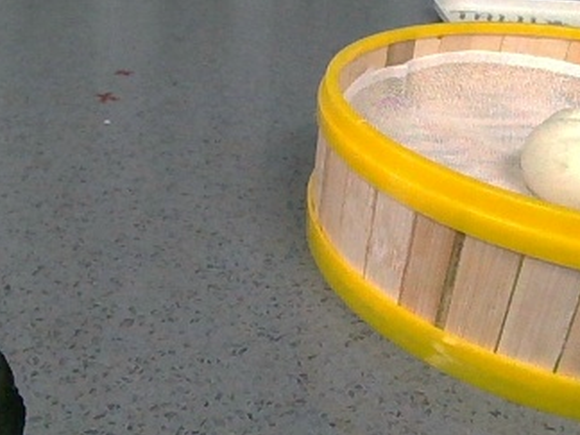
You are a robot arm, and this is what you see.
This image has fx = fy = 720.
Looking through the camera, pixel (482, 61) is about 0.374 m away.
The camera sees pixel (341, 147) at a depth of 0.245 m.
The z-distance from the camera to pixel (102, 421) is 0.201 m.
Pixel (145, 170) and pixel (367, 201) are 0.144 m apart.
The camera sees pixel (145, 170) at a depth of 0.345 m.
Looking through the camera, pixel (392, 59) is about 0.348 m away.
